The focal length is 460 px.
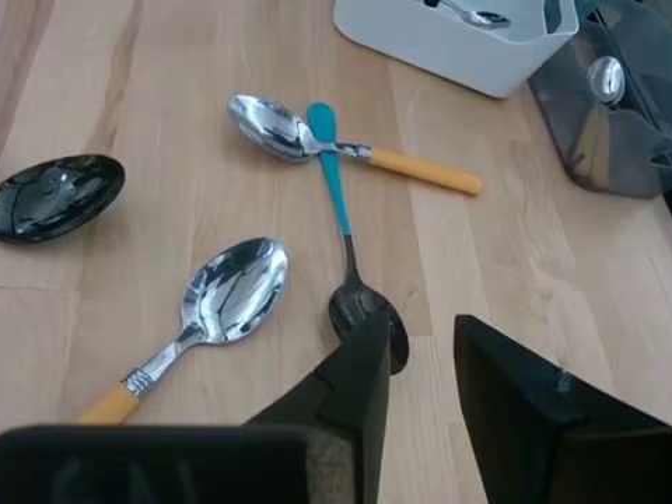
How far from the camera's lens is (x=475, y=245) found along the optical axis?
0.318 metres

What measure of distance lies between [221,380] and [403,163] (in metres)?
0.187

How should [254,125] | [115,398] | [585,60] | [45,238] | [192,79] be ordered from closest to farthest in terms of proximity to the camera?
[115,398] → [45,238] → [254,125] → [192,79] → [585,60]

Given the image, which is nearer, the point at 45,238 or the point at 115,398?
the point at 115,398

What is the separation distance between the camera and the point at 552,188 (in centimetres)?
38.0

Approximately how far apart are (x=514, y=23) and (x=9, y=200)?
0.432 meters

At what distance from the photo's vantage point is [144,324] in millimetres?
225

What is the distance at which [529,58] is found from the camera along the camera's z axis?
0.372m

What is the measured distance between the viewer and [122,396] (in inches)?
7.85

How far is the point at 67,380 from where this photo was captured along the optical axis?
0.672 feet

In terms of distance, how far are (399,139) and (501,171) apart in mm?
94

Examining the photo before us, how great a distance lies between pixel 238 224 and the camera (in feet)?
0.874

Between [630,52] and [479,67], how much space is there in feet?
0.724

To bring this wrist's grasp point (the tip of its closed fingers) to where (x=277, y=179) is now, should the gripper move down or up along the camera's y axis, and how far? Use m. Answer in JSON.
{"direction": "up", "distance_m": 0.064}

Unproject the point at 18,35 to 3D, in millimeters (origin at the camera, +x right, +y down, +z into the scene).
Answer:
(-183, -126, 280)

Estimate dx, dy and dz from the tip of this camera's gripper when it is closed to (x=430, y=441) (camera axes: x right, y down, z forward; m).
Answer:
(0.031, 0.083, 0.132)

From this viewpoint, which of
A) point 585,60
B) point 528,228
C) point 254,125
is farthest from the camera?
point 585,60

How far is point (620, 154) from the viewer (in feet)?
1.158

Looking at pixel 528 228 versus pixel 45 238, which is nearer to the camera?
pixel 45 238

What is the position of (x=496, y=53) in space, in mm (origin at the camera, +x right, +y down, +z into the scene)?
(137, -169, 375)

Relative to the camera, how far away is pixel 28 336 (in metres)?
0.208

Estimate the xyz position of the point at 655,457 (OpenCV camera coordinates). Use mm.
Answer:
(29, 18, 38)

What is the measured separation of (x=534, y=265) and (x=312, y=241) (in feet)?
0.560

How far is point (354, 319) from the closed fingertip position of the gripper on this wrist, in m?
0.133

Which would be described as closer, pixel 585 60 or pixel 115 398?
pixel 115 398

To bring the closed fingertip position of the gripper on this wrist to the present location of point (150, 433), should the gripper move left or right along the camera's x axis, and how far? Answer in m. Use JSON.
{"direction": "left", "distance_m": 0.035}

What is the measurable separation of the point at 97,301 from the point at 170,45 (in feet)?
0.609
